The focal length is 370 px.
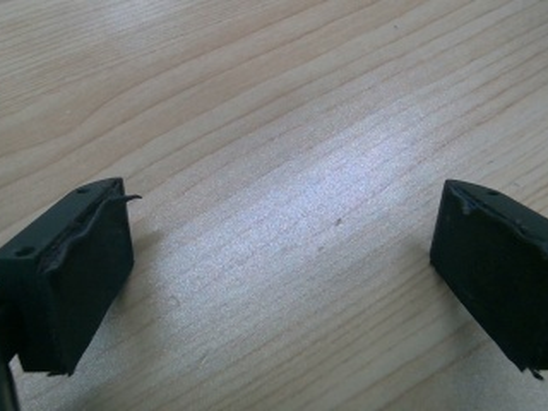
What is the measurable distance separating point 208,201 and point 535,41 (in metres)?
0.135

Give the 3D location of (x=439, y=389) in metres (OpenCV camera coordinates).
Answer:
(0.039, 0.044, 0.090)

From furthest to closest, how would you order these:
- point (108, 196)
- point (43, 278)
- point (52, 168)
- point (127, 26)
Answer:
point (127, 26) > point (52, 168) > point (108, 196) > point (43, 278)

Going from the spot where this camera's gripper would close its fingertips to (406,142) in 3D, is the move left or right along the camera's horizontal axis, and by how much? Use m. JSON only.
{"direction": "right", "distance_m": 0.037}

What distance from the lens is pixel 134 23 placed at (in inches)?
5.32

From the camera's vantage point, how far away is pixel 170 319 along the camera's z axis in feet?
0.304

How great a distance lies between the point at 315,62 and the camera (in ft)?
0.432

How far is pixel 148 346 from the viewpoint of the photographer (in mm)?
90

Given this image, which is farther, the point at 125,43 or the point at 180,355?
the point at 125,43

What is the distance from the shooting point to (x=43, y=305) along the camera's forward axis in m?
0.059

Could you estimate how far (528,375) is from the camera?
0.092 metres

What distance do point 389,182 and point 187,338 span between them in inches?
2.85

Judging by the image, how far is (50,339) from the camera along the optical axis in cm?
6.1

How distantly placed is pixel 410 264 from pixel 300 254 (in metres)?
0.030

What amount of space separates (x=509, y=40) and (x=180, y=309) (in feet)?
0.493

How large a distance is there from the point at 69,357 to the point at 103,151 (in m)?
0.066

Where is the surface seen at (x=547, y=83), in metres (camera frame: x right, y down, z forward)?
(0.096, -0.043, 0.133)

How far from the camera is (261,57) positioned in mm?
131

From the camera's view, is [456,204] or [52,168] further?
[52,168]

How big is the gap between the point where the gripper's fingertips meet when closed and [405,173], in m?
0.038

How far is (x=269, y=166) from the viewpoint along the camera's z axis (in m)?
0.113

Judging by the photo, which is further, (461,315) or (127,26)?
(127,26)

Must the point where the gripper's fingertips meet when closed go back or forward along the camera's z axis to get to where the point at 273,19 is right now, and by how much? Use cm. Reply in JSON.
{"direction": "forward", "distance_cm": 2.7}

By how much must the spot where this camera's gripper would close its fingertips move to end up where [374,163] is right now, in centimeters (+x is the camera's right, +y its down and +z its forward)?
(2.5, -1.9, 0.3)

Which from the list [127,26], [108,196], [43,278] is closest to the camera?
[43,278]

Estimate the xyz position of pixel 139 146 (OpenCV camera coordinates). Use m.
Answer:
(-0.042, -0.018, 0.113)
